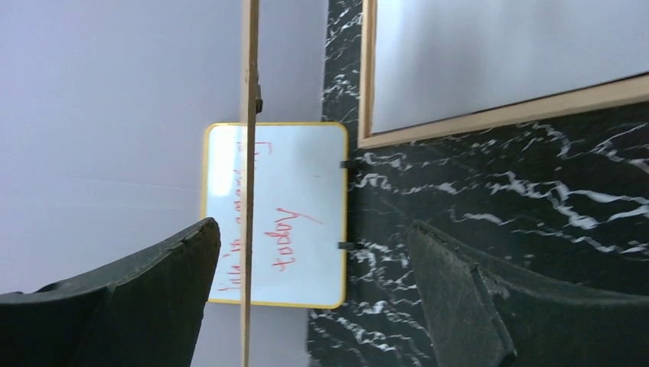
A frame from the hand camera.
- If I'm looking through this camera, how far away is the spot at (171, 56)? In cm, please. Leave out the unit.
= 63.1
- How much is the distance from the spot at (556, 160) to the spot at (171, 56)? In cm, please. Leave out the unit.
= 64.4
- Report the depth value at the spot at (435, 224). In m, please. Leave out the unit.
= 0.469
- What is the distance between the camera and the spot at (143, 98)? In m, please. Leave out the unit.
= 0.614
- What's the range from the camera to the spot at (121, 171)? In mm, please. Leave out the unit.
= 602
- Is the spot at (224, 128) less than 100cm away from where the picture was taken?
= Yes.
